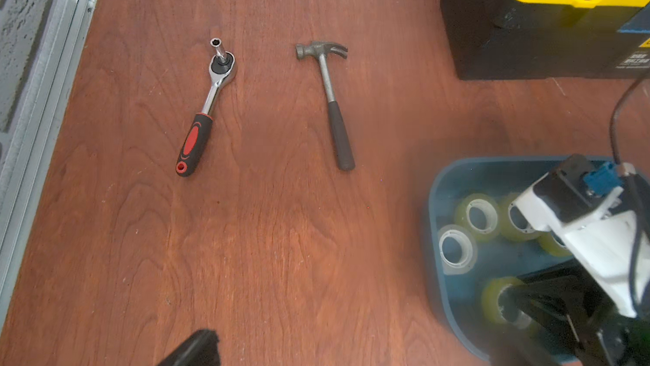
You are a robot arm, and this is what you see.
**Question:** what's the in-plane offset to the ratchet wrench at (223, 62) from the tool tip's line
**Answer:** 6.4 inches left, then 1.5 inches up.

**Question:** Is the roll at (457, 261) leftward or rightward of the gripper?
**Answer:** Right.

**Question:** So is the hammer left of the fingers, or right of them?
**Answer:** Left.

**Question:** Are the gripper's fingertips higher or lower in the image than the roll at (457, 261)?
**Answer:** Lower.

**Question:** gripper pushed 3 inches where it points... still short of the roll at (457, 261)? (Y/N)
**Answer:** Y.

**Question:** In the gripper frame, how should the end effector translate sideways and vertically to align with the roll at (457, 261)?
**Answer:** 4.1 inches right, then 5.0 inches down.

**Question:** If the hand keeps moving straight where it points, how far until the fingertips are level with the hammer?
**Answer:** Roughly 13.4 inches.

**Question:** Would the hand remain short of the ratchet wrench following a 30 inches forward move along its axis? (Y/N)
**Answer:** N.

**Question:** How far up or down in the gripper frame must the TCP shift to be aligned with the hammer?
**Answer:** 1.8 inches up.

